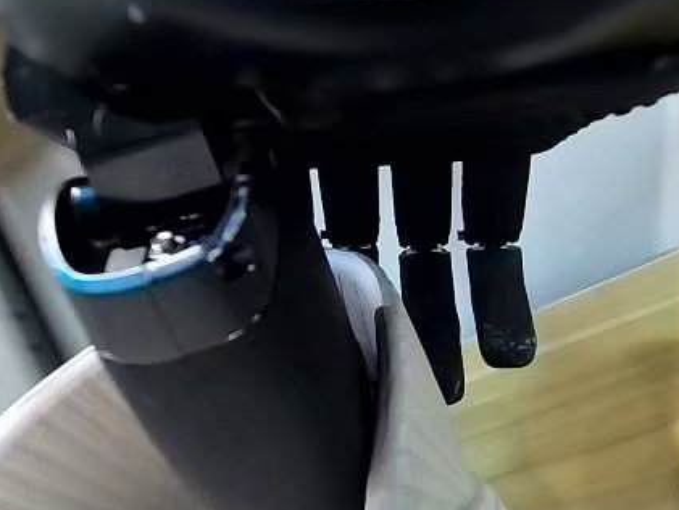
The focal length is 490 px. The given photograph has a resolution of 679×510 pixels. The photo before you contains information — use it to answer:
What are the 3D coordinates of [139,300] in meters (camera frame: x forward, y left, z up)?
(0.057, 0.023, -0.005)

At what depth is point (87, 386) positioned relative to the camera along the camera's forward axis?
12.2 centimetres

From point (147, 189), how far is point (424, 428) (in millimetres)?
56

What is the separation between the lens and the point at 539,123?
0.062 m

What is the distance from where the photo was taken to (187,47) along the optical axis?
0.168 feet

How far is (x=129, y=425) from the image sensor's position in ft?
0.401

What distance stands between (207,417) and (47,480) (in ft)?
0.286

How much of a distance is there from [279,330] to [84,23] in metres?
0.039

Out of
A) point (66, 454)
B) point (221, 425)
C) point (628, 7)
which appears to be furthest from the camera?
point (66, 454)

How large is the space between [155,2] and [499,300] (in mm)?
117

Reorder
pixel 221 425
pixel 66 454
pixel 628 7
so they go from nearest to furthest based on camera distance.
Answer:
pixel 628 7 → pixel 221 425 → pixel 66 454

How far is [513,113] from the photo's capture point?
0.179ft

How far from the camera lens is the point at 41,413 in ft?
0.406

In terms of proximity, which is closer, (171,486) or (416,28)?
(416,28)

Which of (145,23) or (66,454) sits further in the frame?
(66,454)

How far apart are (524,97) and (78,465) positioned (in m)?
0.133

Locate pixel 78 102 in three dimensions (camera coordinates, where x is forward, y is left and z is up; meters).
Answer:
(0.057, 0.029, 0.017)

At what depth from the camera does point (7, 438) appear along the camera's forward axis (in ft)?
0.403

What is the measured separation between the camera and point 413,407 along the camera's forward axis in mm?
78

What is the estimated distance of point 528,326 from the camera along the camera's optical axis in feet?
0.455

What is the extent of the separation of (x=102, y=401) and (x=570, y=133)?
119 mm

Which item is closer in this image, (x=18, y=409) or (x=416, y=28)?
(x=416, y=28)

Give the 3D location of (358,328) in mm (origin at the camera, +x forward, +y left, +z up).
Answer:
(89, -4, -14)
